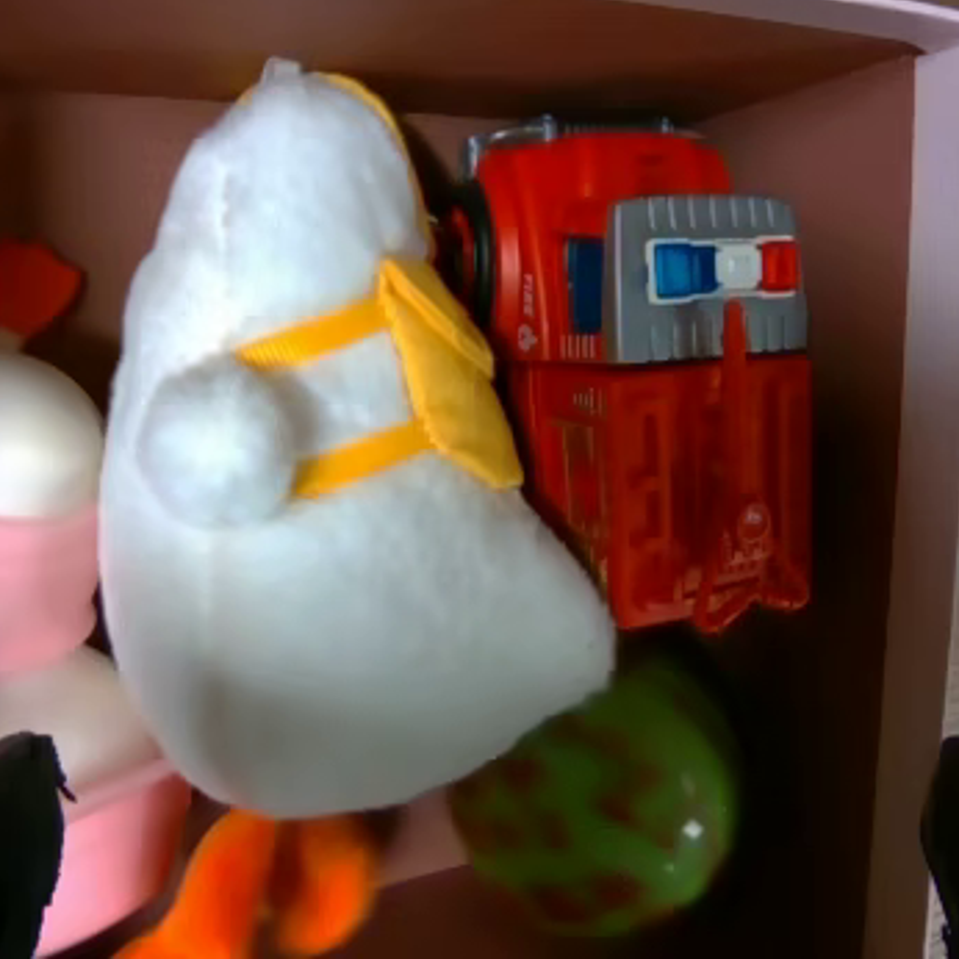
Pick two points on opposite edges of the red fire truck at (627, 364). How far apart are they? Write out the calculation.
Physical size ≈ 9.4 cm
Edge pixels: (627, 128), (627, 627)
Size in the image = 627 - 128 = 499 px
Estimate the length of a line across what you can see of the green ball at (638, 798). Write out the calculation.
Physical size ≈ 5.6 cm
Edge pixels: (507, 890), (730, 735)
Size in the image = sqrt((730 - 507)^2 + (890 - 735)^2) = 272 px
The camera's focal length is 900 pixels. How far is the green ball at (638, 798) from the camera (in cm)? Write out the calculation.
Distance = focal length * physical size / size in the image = 900 * 5.6 / 272 = 18.5 cm
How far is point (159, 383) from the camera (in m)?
0.130
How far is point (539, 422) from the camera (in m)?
0.168
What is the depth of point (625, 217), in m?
0.152
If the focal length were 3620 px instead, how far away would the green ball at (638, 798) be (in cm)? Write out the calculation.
Distance = focal length * physical size / size in the image = 3620 * 5.6 / 272 = 74.5 cm
